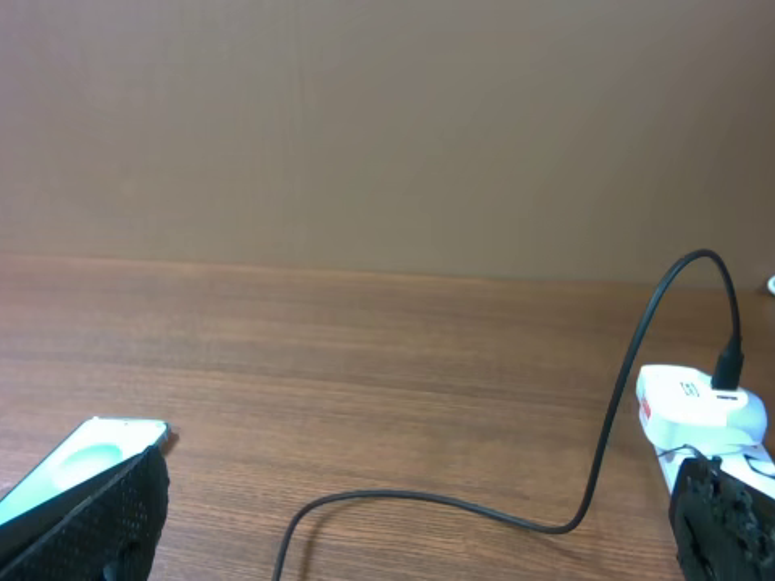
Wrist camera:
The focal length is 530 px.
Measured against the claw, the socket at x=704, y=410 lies right.
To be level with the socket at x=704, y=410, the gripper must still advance 192 millimeters.
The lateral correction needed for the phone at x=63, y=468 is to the left.
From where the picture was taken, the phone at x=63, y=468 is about 343 millimeters away.
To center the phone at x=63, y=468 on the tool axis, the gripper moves 238 millimeters to the left and 179 millimeters down.
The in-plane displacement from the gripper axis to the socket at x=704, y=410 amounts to 175 millimeters to the right and 131 millimeters down.
